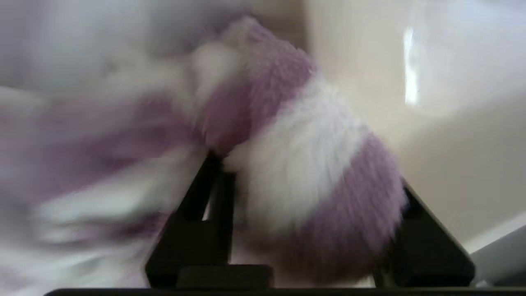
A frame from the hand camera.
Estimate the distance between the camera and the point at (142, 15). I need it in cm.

About 12.1 cm.

